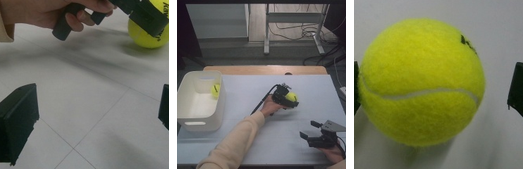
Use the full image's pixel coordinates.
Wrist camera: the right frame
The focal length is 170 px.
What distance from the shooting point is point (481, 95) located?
0.264 feet

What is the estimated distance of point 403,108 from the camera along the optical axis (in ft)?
0.21

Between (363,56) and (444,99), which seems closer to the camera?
(444,99)

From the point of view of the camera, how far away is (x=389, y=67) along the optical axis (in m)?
0.07

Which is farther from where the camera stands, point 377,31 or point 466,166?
point 377,31

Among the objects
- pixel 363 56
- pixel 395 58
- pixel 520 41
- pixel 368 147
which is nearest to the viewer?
pixel 395 58

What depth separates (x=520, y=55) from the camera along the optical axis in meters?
0.19

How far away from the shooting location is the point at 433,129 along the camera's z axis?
0.232ft

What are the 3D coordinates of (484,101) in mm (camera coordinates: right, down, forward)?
(38, 14, 146)

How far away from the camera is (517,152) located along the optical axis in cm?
13.6

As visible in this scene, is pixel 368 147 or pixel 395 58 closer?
pixel 395 58

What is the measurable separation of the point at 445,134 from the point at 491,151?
6.9cm

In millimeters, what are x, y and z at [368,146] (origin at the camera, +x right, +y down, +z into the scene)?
(-43, 38, 101)

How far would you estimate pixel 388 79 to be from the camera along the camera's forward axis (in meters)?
0.07

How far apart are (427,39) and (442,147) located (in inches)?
3.10

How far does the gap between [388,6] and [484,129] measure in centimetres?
13.7

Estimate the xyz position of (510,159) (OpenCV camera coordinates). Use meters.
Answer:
(0.053, 0.056, 0.131)

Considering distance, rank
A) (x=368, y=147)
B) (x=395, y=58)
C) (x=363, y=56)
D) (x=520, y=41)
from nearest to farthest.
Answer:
1. (x=395, y=58)
2. (x=368, y=147)
3. (x=363, y=56)
4. (x=520, y=41)

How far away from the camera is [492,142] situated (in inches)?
5.21

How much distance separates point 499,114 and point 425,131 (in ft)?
0.31

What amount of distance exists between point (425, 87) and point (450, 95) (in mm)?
10

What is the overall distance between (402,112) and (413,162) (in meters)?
0.06

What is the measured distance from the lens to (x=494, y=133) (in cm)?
13.6
